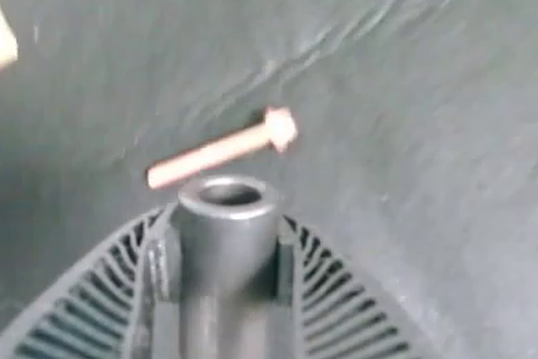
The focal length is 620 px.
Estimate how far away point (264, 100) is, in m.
0.31
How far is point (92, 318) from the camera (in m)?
0.10
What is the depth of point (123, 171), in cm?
31.7
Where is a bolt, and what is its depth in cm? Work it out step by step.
Position in the image: (275, 130)
Endpoints: (156, 188), (293, 120)
Span in the image = √((293 - 156)² + (188 - 120)²) = 153 px
True span ≈ 7.7 cm
Depth = focal length × true span / span in the image = 620 × 7.7 / 153 = 31.2 cm
